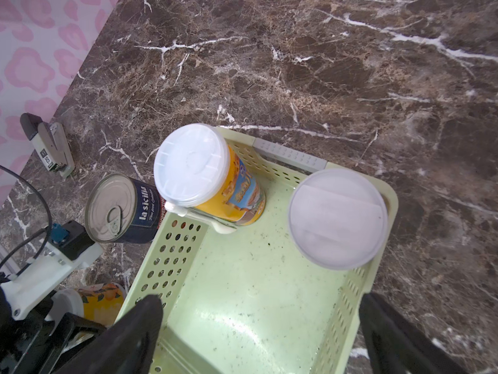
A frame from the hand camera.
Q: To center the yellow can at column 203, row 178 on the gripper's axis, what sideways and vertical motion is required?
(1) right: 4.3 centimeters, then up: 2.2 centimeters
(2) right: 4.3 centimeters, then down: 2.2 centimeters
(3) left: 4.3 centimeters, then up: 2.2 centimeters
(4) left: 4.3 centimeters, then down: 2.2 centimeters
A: 3
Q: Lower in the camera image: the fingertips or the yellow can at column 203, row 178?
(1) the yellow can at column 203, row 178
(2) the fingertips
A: 2
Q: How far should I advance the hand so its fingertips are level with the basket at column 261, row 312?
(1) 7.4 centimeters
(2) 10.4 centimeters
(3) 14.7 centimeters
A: 2
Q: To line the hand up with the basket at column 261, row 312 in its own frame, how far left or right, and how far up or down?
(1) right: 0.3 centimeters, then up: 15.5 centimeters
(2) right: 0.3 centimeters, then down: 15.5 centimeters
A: 2
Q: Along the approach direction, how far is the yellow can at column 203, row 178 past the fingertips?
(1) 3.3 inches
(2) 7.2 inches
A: 1
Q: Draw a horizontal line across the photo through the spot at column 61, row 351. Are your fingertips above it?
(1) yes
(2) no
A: 1
